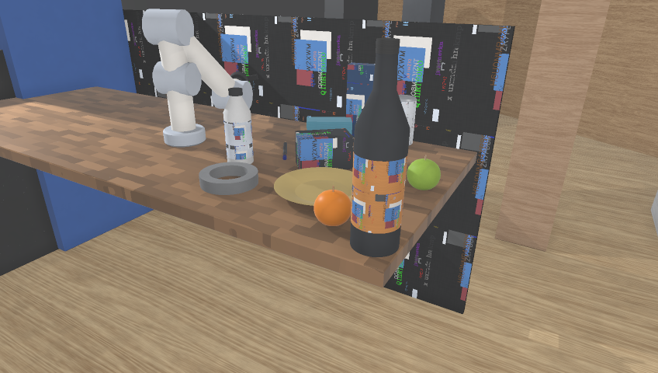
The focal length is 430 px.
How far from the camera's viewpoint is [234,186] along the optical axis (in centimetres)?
81.5

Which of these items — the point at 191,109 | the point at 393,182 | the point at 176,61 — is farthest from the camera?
the point at 191,109

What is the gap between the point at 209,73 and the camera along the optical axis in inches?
42.20

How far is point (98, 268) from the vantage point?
1.682 m

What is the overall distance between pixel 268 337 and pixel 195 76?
81.7 cm

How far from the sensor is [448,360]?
50.35 inches

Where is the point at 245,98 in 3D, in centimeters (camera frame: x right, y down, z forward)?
(-22.4, -23.7, 115.2)

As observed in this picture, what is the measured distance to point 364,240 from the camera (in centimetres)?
62.4

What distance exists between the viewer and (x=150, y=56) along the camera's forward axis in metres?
1.793

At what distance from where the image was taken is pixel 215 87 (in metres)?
1.107

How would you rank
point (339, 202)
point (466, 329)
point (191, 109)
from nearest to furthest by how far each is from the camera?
point (339, 202), point (191, 109), point (466, 329)

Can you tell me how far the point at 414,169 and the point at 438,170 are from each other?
0.148 ft

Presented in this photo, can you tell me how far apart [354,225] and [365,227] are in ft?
0.065

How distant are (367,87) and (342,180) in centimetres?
34.0

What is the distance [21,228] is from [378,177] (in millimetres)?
1663

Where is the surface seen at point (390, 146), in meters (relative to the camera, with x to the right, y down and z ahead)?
(0.081, -0.052, 0.562)

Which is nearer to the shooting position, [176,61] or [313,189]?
[313,189]

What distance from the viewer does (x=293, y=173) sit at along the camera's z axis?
2.895 feet

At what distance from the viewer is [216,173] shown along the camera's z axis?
2.904 ft

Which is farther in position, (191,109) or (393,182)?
(191,109)

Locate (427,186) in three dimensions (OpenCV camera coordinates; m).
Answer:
(0.191, -0.001, 0.826)

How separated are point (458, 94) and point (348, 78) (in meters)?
0.340
